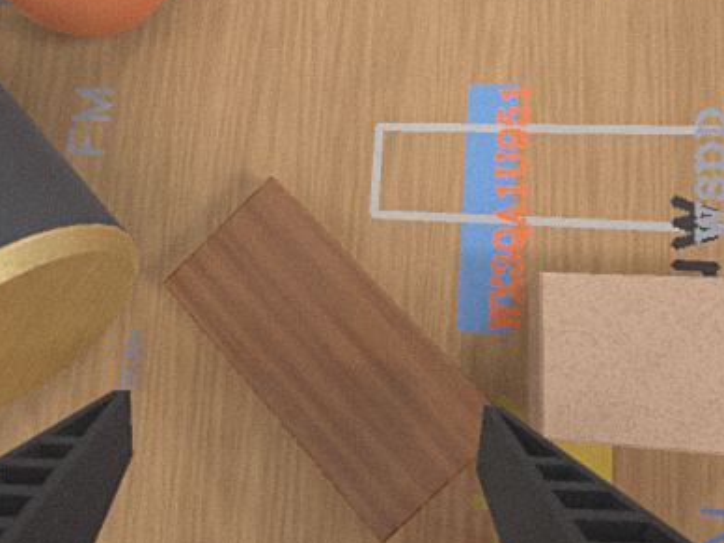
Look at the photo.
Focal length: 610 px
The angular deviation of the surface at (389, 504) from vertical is 90 degrees.
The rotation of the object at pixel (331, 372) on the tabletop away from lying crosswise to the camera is 46 degrees.
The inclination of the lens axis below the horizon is 81 degrees.
